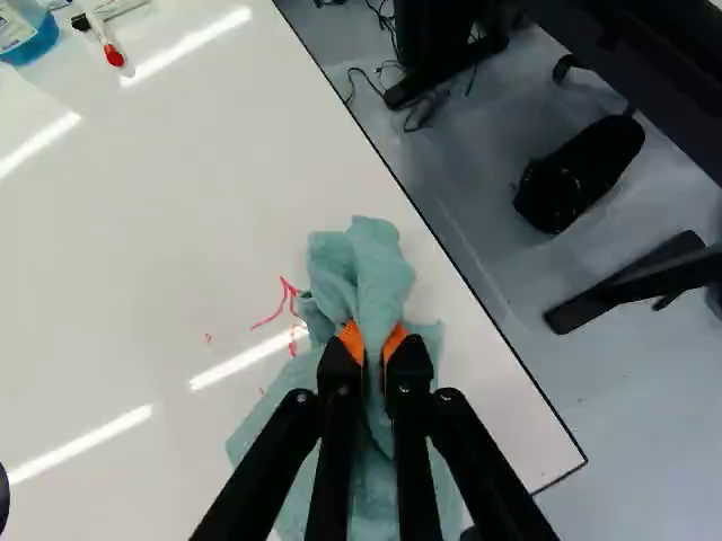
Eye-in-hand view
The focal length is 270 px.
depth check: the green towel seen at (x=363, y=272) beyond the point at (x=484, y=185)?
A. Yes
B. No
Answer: B.
